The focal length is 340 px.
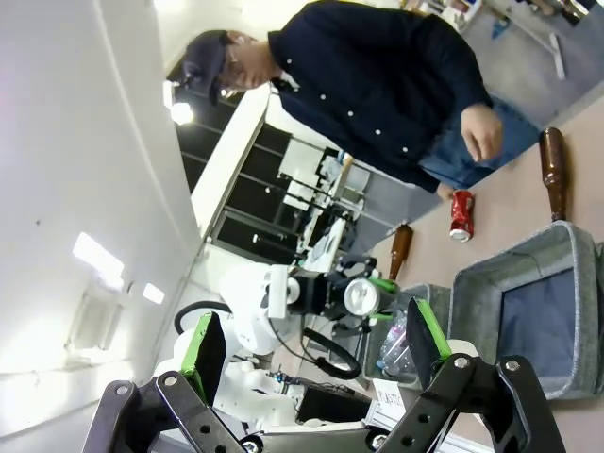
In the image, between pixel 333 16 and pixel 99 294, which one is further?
pixel 99 294

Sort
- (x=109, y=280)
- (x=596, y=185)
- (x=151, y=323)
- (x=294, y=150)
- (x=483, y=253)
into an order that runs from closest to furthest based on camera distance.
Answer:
(x=596, y=185), (x=483, y=253), (x=109, y=280), (x=151, y=323), (x=294, y=150)

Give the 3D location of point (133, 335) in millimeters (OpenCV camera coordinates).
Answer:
(-2067, 1254, 3773)

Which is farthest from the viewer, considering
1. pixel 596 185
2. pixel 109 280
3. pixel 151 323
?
pixel 151 323

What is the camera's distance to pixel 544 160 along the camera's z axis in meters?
0.507

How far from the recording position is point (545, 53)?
5.586 ft

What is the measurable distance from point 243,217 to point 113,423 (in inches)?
232.15

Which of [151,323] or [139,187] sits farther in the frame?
[151,323]

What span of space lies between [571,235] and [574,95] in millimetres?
1773

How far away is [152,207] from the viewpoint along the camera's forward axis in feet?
10.999

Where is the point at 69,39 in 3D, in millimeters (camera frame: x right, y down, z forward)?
(-1250, -1044, 1339)

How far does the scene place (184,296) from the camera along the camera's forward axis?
5621 mm

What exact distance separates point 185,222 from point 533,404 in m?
4.844

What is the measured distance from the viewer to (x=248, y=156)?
604.7cm

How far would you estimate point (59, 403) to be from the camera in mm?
2102

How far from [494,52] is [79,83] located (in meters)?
3.219

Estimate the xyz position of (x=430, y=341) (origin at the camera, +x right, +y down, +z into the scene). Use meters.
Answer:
(0.046, 0.038, 0.113)

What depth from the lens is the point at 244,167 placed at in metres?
6.007

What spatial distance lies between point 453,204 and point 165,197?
11.140 feet

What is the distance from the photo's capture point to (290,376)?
80.57 inches

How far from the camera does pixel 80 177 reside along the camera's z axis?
1958 millimetres

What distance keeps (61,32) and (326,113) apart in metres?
1.528

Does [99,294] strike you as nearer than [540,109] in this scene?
No
